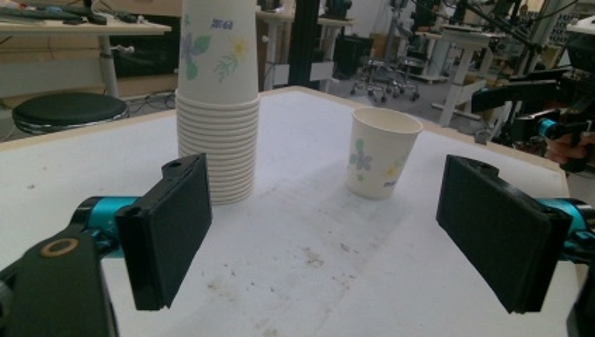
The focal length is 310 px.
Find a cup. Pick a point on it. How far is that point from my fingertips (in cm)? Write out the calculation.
Where the fingertips would meet: at (323, 188), depth ≈ 11.4 cm
Cup: at (383, 148), depth ≈ 29.1 cm
Ahead = object depth − fingertip depth = 29.1 − 11.4 = 17.7 cm
Right of the fingertips ≈ 7.3 cm
Down from the fingertips ≈ -2.6 cm
Distance = √(ahead² + right² + down²) = √(17.7² + 7.3² + (-2.6)²) = 19.3 cm
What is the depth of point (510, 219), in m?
0.070
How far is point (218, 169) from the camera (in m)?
0.264
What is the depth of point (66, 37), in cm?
166.1
